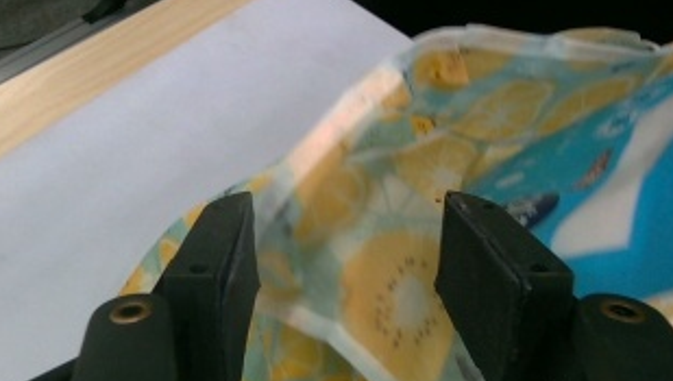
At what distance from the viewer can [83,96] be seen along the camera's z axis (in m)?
0.363

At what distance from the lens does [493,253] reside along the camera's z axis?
8.2 cm

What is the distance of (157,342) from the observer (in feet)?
0.196

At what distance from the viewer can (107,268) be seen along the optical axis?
0.961ft

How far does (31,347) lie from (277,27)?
1.119 ft

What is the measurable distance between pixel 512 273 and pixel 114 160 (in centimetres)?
32.2

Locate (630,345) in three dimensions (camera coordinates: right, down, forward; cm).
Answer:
(3.8, 2.0, 6.3)

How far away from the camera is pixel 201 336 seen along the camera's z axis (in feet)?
0.231

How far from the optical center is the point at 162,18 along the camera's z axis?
1.438 feet

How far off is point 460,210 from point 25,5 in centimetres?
146.9

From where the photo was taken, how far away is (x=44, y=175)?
1.025ft

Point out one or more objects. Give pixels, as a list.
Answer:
- bag (482, 125)

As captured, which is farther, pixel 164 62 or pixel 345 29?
pixel 345 29

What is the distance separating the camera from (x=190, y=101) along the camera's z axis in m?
0.381

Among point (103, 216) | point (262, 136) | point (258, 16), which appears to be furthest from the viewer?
point (258, 16)

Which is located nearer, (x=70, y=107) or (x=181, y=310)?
(x=181, y=310)

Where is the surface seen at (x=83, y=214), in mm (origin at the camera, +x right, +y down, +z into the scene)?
(-171, 16, 306)
